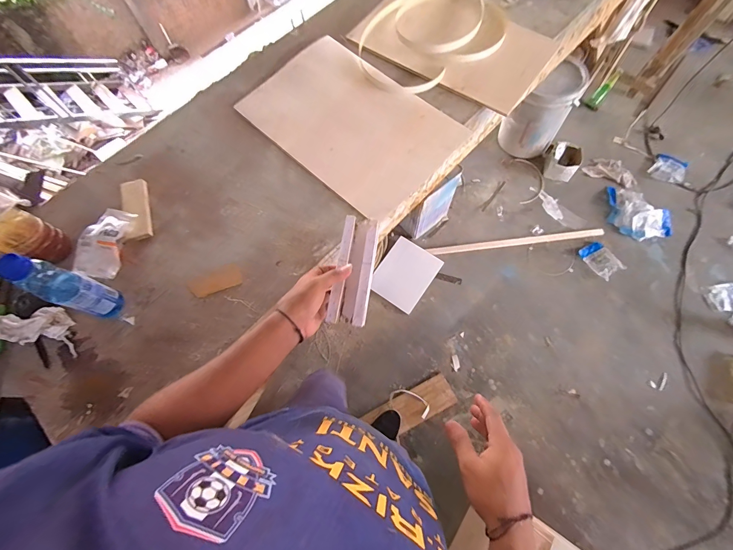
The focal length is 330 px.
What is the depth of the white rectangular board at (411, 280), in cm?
151.2
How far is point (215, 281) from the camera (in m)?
0.70
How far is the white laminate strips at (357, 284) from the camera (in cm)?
51.4
